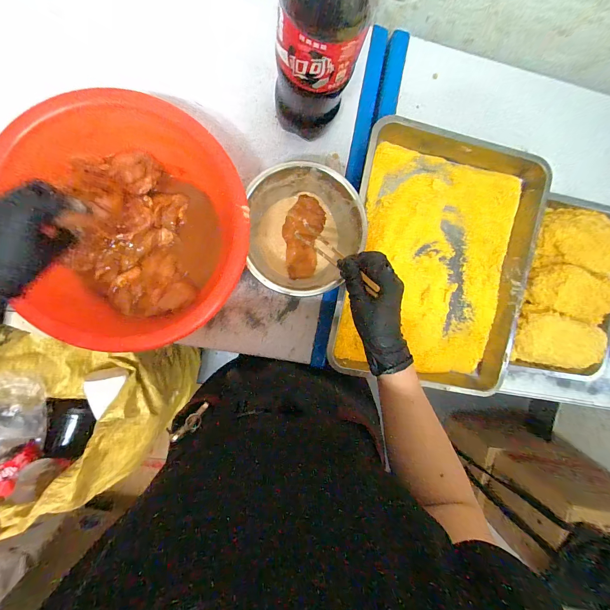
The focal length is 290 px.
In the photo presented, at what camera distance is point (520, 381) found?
626 millimetres

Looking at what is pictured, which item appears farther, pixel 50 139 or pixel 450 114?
pixel 450 114

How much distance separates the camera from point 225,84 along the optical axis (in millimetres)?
610

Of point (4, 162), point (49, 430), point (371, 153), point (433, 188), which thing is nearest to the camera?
point (4, 162)

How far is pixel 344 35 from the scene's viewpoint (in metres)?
0.304

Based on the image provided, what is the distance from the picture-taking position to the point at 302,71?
0.346 m

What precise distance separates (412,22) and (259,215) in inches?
19.73

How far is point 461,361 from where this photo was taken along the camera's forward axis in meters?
0.584

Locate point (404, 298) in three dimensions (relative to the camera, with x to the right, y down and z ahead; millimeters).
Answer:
(190, -12, 555)

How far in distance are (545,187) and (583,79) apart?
0.253m

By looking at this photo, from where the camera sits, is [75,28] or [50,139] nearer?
[50,139]

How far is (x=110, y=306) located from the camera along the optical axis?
464 mm

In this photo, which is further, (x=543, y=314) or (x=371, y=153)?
(x=543, y=314)

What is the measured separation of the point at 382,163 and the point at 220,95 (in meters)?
0.381

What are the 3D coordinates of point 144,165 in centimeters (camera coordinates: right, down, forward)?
(-26.1, -22.6, 47.3)

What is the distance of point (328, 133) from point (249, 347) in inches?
16.35

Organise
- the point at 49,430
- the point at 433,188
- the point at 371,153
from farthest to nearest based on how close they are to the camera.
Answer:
the point at 49,430 > the point at 433,188 > the point at 371,153

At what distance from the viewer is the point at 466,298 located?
582 millimetres

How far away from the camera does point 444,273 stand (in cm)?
57.6

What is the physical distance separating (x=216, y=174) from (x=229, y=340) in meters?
0.274

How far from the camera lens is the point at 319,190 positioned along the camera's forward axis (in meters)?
0.484

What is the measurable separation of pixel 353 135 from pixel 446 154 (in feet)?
0.610

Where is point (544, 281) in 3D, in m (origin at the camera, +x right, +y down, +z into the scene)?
(0.474, -0.046, 0.576)
